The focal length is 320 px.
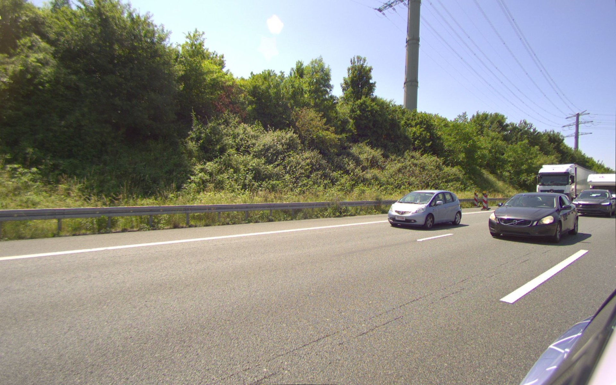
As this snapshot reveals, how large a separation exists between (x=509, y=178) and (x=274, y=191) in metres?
47.1

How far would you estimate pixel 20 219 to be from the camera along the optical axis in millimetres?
9234

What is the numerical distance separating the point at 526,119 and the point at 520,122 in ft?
4.08

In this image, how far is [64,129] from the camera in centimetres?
1433

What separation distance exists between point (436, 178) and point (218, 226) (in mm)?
26902

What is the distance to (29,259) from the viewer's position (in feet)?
20.9

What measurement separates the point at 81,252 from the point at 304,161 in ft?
52.7

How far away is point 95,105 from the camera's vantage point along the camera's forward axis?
16.1 metres

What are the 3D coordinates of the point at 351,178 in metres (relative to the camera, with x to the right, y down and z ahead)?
(3.69, -0.76, 24.62)

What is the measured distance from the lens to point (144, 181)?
15.3 meters

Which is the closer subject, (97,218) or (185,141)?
(97,218)

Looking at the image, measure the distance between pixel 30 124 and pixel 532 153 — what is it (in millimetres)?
63537

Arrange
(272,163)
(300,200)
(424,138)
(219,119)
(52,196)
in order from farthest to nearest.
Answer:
(424,138)
(219,119)
(272,163)
(300,200)
(52,196)

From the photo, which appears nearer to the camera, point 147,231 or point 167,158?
point 147,231

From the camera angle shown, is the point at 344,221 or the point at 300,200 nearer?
the point at 344,221

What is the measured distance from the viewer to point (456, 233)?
10.9m

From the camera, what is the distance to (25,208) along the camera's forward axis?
10.6m

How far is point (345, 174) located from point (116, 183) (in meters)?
16.0

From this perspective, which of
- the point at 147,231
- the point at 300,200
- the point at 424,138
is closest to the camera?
the point at 147,231

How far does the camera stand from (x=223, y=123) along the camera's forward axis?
22711 mm

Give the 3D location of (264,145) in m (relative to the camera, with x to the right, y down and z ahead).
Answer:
(-2.67, -2.80, 21.58)

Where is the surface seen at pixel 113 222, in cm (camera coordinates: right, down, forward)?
(-667, 115, 1113)

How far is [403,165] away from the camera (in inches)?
1288
